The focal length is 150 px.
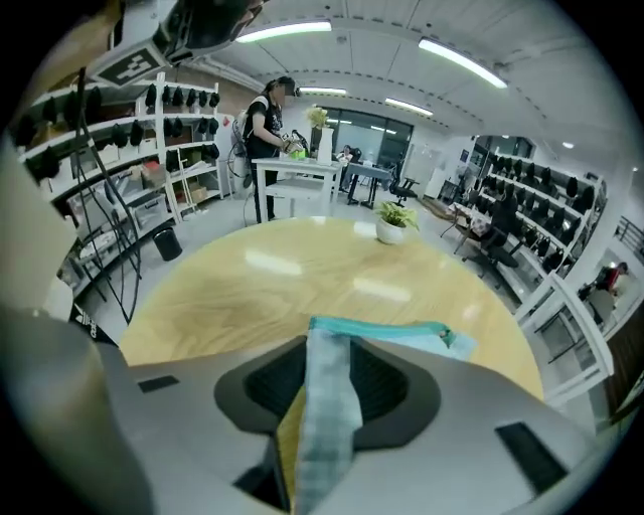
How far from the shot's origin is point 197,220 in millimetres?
1674

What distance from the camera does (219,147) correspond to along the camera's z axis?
6.014 feet

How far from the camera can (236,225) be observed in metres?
1.707

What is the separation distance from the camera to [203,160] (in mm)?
1697

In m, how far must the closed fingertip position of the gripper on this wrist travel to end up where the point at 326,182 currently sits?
1.003

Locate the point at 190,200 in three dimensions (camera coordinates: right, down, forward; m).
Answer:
(-1.886, -0.850, 1.633)

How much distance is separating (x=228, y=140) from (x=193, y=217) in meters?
1.492

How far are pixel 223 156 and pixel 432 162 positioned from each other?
5.861m

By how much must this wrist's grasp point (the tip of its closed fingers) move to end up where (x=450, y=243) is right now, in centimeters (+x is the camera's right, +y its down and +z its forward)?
(220.6, -35.6, 210.8)

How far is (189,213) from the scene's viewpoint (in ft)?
5.694

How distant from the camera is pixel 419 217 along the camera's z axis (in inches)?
117.37

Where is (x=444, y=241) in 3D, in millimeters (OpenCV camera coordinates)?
(2071, -335, 2231)

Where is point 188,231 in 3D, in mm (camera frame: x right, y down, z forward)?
(-1651, -355, 1456)

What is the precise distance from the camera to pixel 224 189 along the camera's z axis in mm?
2350

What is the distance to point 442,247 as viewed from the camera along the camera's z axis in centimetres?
203.0

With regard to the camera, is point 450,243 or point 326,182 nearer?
point 326,182

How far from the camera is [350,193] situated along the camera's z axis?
2.853 meters

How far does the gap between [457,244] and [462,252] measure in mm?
299

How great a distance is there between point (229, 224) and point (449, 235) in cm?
374.8

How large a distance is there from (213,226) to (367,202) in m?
2.726

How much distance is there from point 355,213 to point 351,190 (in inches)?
25.06
